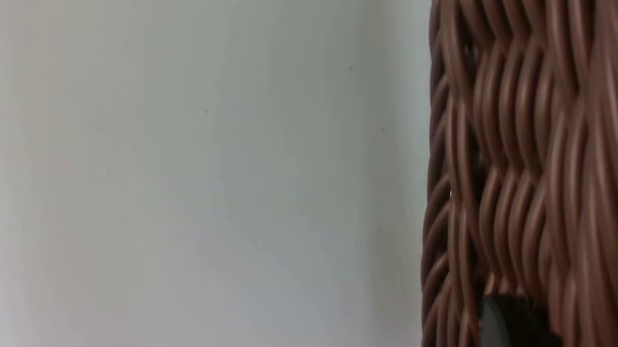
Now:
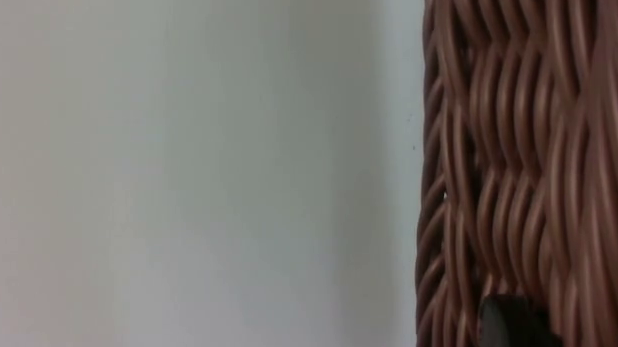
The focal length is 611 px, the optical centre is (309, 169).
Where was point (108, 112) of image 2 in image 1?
[185, 113]
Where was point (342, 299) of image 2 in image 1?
[383, 300]
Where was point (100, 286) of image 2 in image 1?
[168, 264]
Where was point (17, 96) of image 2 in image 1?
[112, 95]
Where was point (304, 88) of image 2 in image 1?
[356, 104]
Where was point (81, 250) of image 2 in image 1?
[155, 230]
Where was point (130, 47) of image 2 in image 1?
[207, 59]
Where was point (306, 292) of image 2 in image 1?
[350, 290]
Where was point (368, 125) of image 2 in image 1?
[414, 141]
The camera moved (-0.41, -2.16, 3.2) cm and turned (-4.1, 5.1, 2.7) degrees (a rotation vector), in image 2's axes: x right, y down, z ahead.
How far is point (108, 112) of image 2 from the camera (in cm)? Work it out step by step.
In image 1: (185, 113)
Lens distortion: small
Without the rotation = (185, 113) rotated by (4.1, -5.1, -2.7) degrees = (122, 74)
Disparity in y = 74 - 112 = -38 px
Pixels from centre = 74 - 169 = -95 px
Depth = (focal length * move down - pixels from centre * move ahead) / disparity = (611 * (-2.16) - (-95) * 3.2) / (-38) = (-1319.76 - (-304)) / (-38) = -1015.76 / (-38) = 26.7 cm
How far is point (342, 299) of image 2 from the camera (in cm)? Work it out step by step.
In image 1: (383, 300)
Lens distortion: small
Without the rotation = (383, 300) rotated by (4.1, -5.1, -2.7) degrees = (333, 252)
Disparity in y = 252 - 299 = -47 px
Pixels from centre = 252 - 169 = 83 px
Depth = (focal length * move down - pixels from centre * move ahead) / disparity = (611 * (-2.16) - 83 * 3.2) / (-47) = (-1319.76 - 265.6) / (-47) = -1585.36 / (-47) = 33.7 cm
